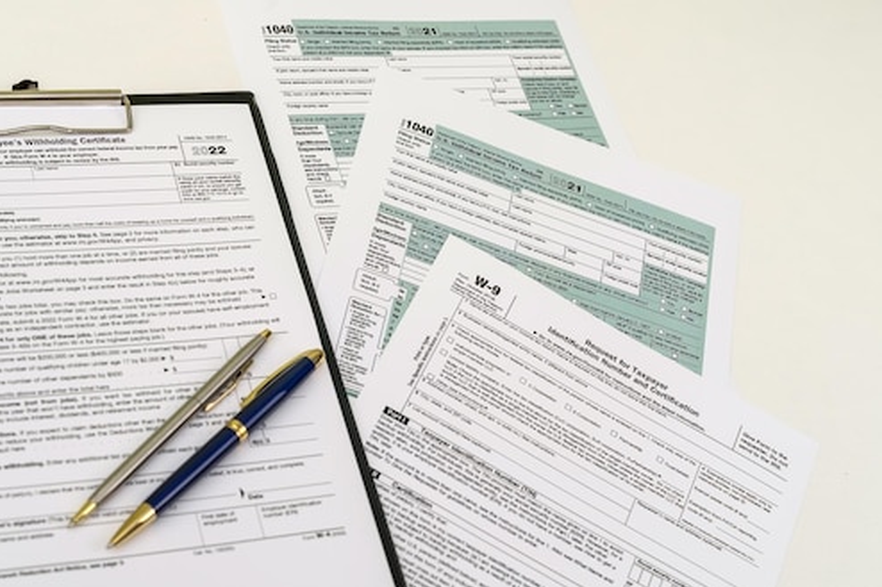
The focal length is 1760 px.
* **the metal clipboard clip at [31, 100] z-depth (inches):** 35
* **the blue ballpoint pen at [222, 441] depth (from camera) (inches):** 32
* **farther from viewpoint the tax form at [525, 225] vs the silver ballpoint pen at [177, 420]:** tax form
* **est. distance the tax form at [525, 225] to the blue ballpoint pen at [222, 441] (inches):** 10
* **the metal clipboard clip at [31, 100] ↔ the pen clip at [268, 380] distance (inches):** 8
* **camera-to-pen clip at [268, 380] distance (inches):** 33
